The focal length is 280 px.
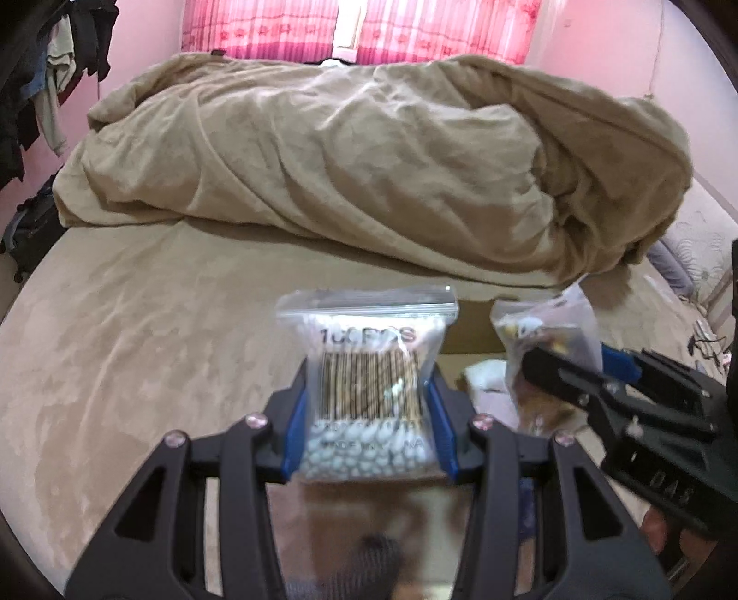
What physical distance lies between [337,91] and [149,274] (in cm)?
37.7

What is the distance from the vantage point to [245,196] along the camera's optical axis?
11.42 inches

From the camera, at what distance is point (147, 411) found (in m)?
0.164

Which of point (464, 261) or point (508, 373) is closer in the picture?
point (508, 373)

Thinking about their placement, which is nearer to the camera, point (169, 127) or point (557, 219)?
point (169, 127)

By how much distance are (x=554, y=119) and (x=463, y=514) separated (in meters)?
0.461

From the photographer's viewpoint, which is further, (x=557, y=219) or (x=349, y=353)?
(x=557, y=219)

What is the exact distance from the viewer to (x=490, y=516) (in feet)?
0.140

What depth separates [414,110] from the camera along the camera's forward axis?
289 millimetres

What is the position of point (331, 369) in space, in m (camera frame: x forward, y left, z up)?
(0.101, 0.013, -0.026)

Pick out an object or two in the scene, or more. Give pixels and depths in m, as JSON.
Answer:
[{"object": "crumpled tan duvet", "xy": [369, 162], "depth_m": 0.280}, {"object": "bed", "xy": [139, 333], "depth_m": 0.209}]

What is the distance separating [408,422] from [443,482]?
0.433 ft

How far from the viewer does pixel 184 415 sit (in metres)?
0.173

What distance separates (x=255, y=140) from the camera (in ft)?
0.898

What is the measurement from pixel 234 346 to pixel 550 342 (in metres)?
0.233

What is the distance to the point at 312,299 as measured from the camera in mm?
125

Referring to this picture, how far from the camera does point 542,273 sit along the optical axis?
380mm

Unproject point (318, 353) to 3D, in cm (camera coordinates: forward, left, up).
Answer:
(10.4, 1.8, -2.1)
